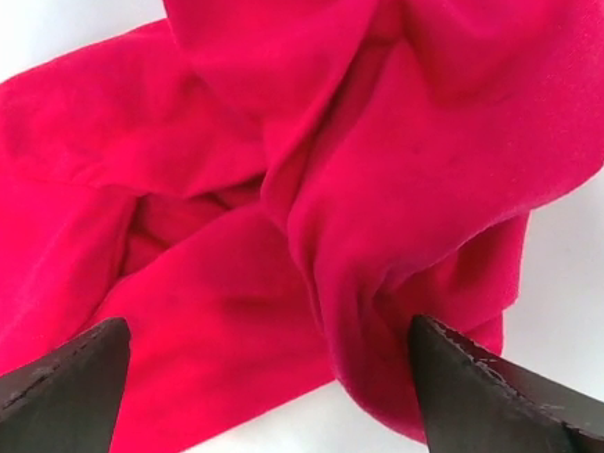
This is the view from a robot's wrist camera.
1. How far into the scene is the spot at pixel x=298, y=299, counting from the camera?
21.4 cm
2. whether the spot at pixel x=435, y=421 is farther from the viewer than the spot at pixel x=191, y=338
Return a boolean.
False
3. Need to know the nearer one: the spot at pixel x=406, y=24 or the spot at pixel x=79, y=360.
The spot at pixel x=79, y=360
4. What's the range from the camera to the spot at pixel x=17, y=385?
9.2 cm
5. Give me the direct distance from the spot at pixel x=435, y=421 to the spot at pixel x=191, y=338.
12.5 cm
6. Based on this photo, what's the distance between the spot at pixel x=406, y=24 and the spot at pixel x=298, y=299?
10.7 cm
